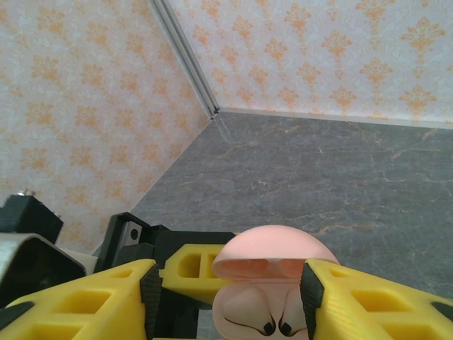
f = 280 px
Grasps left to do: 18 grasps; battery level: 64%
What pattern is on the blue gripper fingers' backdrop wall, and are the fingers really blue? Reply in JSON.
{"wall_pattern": "orange floral motifs", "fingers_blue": false, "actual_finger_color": "yellow and black"}
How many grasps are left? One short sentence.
There are 18 grasps left to do.
Is the lid at 272,248 sitting left or right of the fingertips?
right
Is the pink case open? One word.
Yes
Find the offset of the charging case at 258,301 from the fingertip point, expressed in the gripper frame. No need to be exact.
right by 11 millimetres / down by 17 millimetres / forward by 2 millimetres
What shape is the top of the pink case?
Rounded, like a dome
